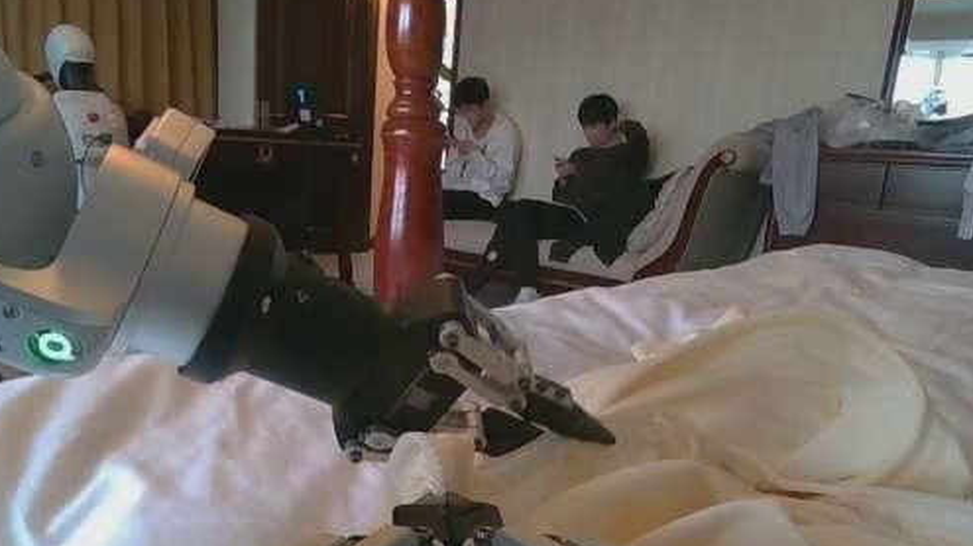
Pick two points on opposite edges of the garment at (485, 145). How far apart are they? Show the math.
Actual size ≈ 47.4 cm
Edge pixels: (474, 192), (494, 112)
Size in the image = sqrt((494 - 474)^2 + (192 - 112)^2) = 82 px
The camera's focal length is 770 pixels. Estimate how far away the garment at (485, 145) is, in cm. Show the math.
Depth = focal length * actual size / size in the image = 770 * 47.4 / 82 = 445.1 cm
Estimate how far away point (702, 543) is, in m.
0.26
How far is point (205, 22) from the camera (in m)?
5.36
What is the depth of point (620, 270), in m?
3.32
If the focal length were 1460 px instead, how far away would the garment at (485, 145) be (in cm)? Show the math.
Depth = focal length * actual size / size in the image = 1460 * 47.4 / 82 = 844.0 cm
